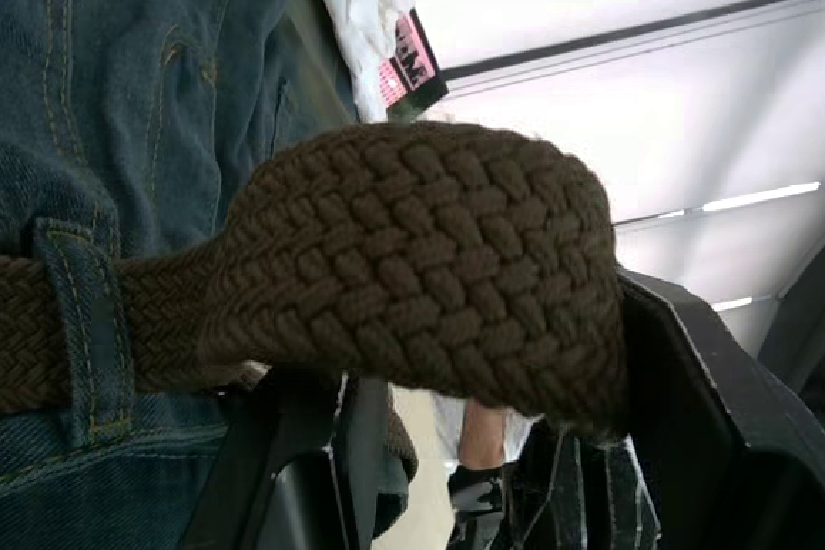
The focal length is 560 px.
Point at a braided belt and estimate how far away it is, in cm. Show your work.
Location: (415, 270)
Edges: (368, 375), (390, 124)
Apparent span = √((390 − 368)² + (375 − 124)²) = 252 px
Real span ≈ 3.1 cm
Depth = focal length × real span / apparent span = 560 × 3.1 / 252 = 6.9 cm
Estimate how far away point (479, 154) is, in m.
0.070
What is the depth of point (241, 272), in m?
0.073
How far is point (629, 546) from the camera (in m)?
0.140
